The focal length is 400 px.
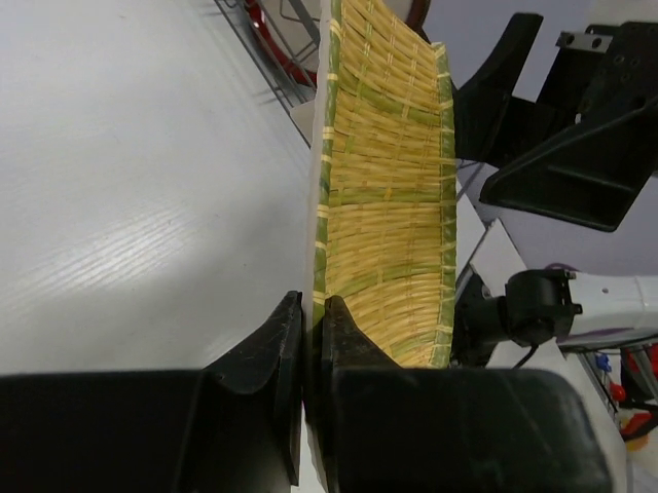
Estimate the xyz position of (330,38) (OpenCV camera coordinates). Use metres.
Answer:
(0.000, -0.064, 0.119)

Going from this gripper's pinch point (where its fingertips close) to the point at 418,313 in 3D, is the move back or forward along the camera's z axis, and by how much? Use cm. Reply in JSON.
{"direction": "forward", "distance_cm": 4.7}

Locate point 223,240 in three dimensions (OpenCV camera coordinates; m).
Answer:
(-0.096, -0.010, 0.357)

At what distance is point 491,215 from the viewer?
31.42 inches

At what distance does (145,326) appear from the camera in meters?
0.290

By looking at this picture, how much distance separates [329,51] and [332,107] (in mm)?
16

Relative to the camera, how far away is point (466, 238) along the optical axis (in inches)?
26.94

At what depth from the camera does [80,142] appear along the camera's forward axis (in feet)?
0.979

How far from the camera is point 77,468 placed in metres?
0.029

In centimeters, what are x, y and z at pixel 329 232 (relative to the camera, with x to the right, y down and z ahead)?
(-0.1, -0.7, 15.1)

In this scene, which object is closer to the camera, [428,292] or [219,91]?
[428,292]

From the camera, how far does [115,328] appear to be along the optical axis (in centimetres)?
27.6

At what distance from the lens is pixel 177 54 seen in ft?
1.264

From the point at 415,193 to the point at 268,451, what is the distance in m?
0.142

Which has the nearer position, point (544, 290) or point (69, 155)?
point (69, 155)

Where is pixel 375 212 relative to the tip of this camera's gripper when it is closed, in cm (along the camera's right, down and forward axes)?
(2.4, -3.3, 2.1)

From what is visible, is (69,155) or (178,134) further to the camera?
(178,134)

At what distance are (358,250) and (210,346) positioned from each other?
0.201 meters

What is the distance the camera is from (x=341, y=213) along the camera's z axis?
0.509ft

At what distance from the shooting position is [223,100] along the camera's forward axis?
409 mm

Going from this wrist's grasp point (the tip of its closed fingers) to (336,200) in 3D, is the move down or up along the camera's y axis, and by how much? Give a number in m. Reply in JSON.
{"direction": "up", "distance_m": 0.036}

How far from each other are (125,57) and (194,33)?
3.61 inches

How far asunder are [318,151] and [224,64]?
1.192 ft

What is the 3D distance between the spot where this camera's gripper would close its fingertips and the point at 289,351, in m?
0.060

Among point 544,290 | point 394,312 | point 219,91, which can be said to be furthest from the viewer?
point 544,290

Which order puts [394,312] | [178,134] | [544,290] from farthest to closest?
[544,290] → [178,134] → [394,312]

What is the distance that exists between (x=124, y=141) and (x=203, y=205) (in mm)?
79
